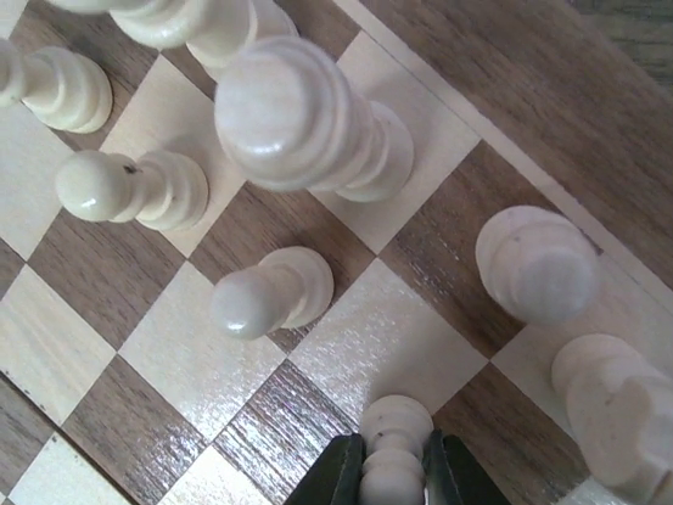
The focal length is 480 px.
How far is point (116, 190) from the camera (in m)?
0.08
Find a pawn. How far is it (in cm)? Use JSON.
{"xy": [61, 85], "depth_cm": 9.0}
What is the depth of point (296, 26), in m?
0.09
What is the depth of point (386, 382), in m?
0.10
